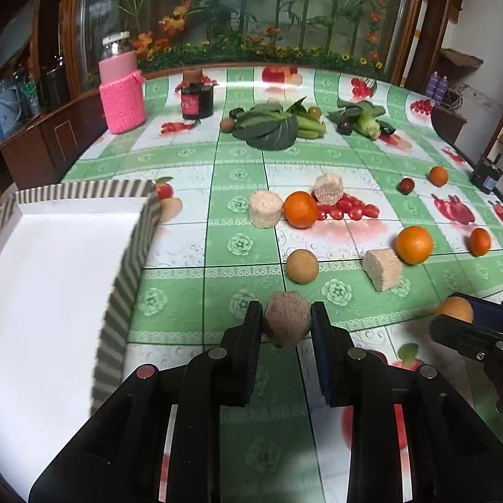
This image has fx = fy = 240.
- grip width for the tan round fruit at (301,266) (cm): 2.4
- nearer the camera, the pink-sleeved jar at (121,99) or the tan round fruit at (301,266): tan round fruit
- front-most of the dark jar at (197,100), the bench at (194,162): bench
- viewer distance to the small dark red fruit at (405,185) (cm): 26.1
